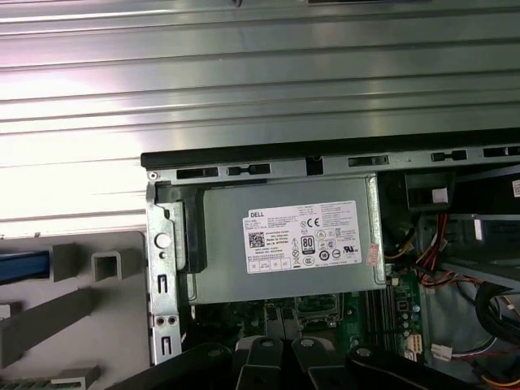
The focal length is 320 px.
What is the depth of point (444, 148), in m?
0.211
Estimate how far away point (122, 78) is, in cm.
37.9
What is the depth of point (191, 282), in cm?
21.3
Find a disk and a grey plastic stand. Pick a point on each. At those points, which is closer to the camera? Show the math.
Disk: at (20, 265), depth ≈ 29.0 cm
Grey plastic stand: at (123, 326), depth ≈ 36.1 cm
Comparison: 29.0 < 36.1
Closer: disk
